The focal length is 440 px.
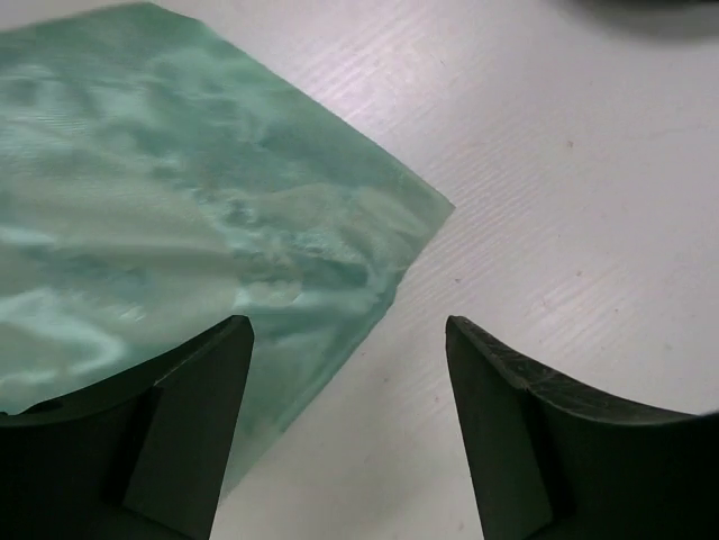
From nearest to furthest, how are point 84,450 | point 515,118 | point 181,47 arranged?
point 84,450 < point 181,47 < point 515,118

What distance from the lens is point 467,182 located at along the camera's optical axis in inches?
7.95

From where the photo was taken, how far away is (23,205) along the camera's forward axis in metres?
0.18

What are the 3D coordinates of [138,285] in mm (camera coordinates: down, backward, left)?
(4, -191, 98)

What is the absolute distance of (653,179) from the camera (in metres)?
0.21

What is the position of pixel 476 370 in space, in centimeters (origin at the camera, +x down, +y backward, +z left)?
(2.4, -11.3, -2.9)

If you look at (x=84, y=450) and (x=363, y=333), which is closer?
(x=84, y=450)

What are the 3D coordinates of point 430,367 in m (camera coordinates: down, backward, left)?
(0.043, -0.209, -0.032)

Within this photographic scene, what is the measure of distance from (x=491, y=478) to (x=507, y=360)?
0.03 meters

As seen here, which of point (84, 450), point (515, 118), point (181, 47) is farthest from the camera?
point (515, 118)

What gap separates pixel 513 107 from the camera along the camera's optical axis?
0.20 m

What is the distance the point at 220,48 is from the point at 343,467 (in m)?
0.20

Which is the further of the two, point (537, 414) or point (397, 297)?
point (397, 297)

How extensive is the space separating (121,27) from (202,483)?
179 millimetres

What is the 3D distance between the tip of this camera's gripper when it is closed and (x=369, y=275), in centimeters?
5.3

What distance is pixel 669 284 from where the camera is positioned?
21.7 centimetres

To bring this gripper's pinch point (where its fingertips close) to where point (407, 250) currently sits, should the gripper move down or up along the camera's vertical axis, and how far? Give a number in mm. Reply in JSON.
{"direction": "up", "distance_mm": 28}

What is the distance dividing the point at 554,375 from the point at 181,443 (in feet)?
0.27

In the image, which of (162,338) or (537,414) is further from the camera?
(162,338)

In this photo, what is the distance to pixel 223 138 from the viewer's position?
186mm

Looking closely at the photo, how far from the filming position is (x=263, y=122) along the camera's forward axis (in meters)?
0.19

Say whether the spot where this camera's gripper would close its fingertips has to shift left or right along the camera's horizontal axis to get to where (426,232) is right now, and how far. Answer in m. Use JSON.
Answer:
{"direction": "right", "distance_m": 0.035}

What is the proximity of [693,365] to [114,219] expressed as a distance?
29.0 centimetres

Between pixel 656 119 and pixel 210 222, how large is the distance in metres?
0.22

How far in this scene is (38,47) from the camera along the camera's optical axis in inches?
6.95

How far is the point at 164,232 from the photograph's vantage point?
0.617ft

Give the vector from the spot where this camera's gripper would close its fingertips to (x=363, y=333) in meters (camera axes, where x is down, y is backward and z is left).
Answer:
(0.010, -0.054, -0.006)
